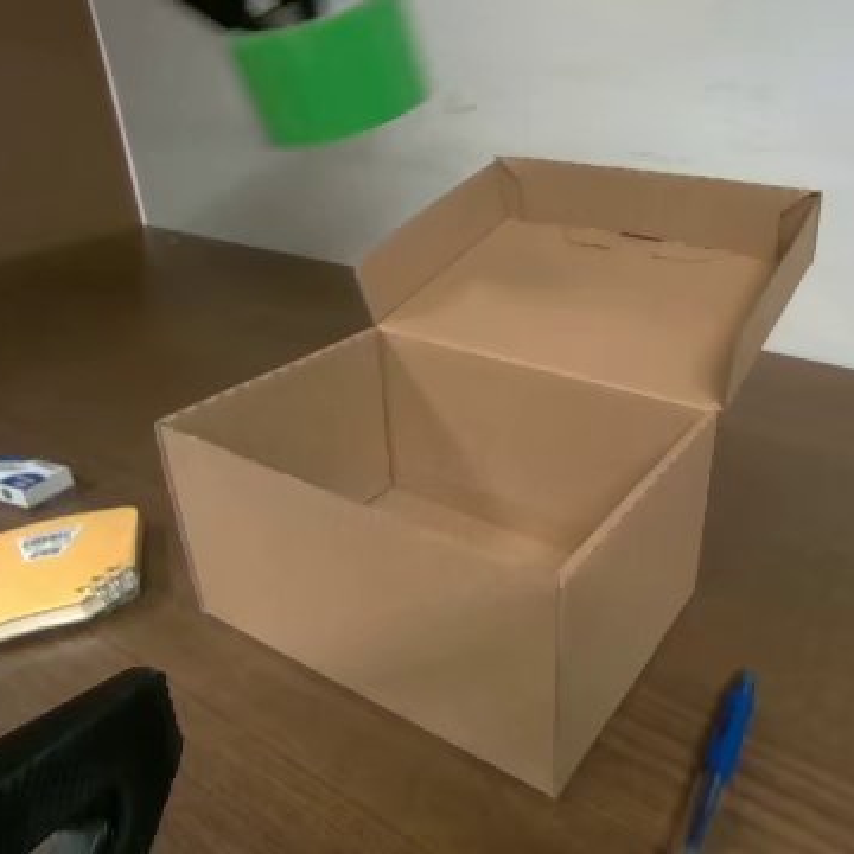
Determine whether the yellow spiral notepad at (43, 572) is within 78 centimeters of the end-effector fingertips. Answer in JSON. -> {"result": true}
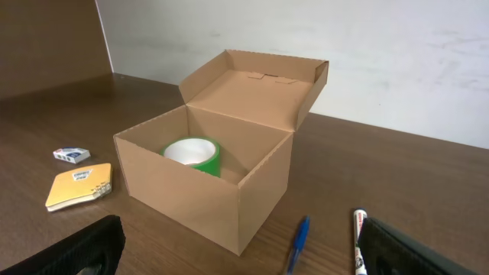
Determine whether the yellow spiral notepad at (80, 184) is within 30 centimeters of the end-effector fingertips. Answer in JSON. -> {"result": false}
